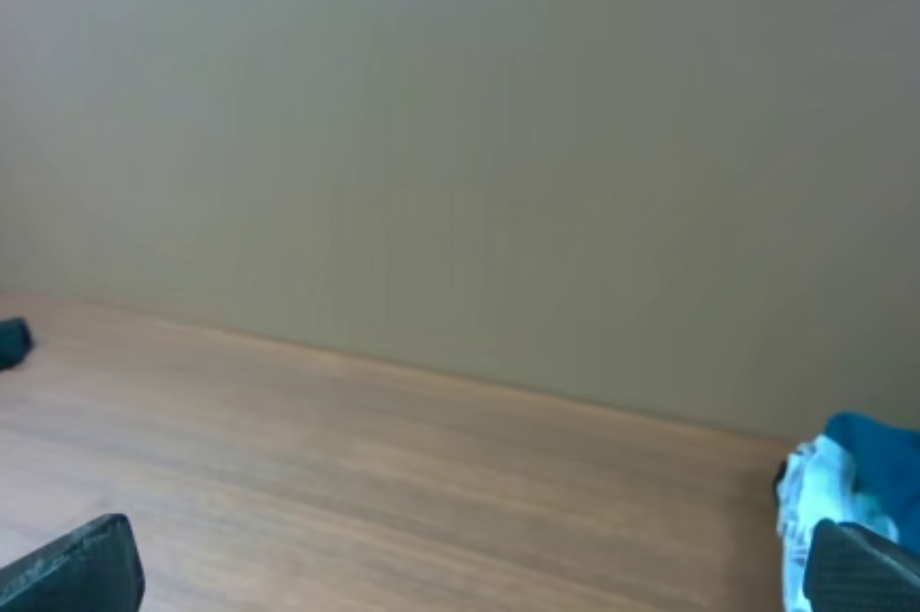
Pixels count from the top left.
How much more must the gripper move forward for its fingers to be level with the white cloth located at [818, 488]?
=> 282 mm
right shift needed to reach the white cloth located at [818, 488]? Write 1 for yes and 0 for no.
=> 1
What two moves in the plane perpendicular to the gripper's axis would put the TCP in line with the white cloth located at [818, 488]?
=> 209 mm right; 225 mm down
